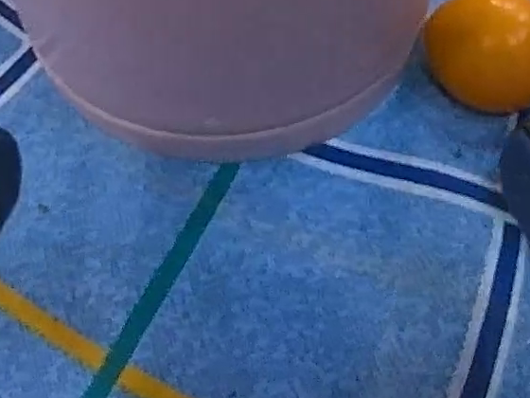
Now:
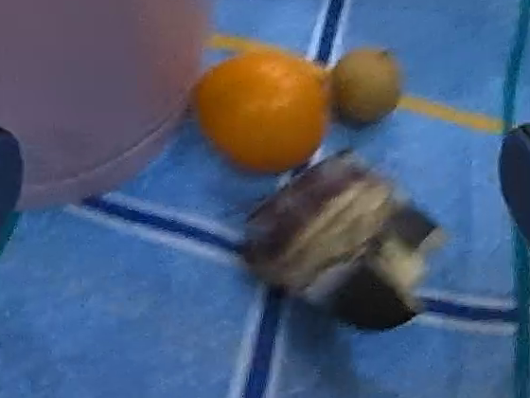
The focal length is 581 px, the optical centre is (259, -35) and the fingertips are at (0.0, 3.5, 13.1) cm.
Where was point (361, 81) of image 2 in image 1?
out of view
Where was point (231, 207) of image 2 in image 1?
[463, 148]
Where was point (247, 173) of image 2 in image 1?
[479, 114]
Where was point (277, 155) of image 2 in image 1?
[512, 93]
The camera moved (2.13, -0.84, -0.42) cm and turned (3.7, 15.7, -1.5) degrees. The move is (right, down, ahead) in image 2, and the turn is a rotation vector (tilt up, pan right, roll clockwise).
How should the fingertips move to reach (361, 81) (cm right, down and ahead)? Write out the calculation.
Same point in image 1: out of view, so can't triangulate
Estimated depth ~ 18.5 cm
Right of the camera = (x - centre x) * depth / focal length = (361 - 259) * 18.5 / 581 = 3.2 cm
Down from the camera = (y - centre y) * depth / focal length = (81 - (-35)) * 18.5 / 581 = 3.7 cm
From the fingertips = (right, down, depth) - fingertips = (3.2, 3.7, 18.5) - (0.0, 3.5, 13.1) = (3.2, 0.2, 5.4) cm
Between the fingers? no
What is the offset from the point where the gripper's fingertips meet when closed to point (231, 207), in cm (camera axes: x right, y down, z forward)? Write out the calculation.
Same point in image 1: (463, 148)
Lens distortion: too large to triangulate
Estimated depth ~ 15.8 cm
Right of the camera ~ -0.8 cm
Down from the camera ~ 7.0 cm
From the fingertips = (right, down, depth) - fingertips = (-0.8, 7.0, 15.8) - (0.0, 3.5, 13.1) = (-0.8, 3.5, 2.7) cm
Between the fingers? no
